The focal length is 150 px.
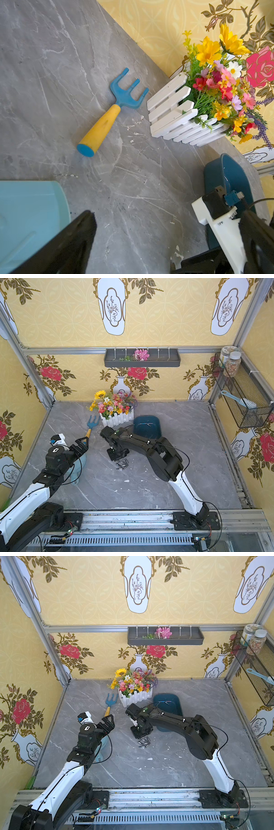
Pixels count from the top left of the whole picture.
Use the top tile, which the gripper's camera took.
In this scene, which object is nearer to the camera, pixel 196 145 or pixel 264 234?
pixel 264 234

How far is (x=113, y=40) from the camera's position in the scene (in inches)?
15.23

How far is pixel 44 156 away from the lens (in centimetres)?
21.6

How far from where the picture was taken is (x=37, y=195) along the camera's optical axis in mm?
195

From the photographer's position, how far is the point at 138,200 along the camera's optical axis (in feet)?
0.872

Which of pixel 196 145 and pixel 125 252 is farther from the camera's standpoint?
pixel 196 145

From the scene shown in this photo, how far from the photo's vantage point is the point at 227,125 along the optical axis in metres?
0.324

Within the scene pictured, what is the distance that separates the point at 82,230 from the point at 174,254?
0.788ft

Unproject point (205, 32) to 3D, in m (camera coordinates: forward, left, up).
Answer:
(0.398, -0.194, 0.279)

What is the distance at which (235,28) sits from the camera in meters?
0.371

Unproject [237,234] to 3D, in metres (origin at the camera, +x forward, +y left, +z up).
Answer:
(0.178, -0.128, -0.117)

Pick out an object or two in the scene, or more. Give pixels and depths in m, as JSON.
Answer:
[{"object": "dark teal storage box", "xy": [229, 175], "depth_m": 0.453}]

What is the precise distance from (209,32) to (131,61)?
0.238 metres

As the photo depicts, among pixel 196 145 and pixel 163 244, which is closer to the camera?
pixel 163 244

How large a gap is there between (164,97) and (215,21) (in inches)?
10.47

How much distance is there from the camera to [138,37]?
45.9 cm

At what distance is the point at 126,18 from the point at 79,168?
409 millimetres

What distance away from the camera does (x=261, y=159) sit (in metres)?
0.718
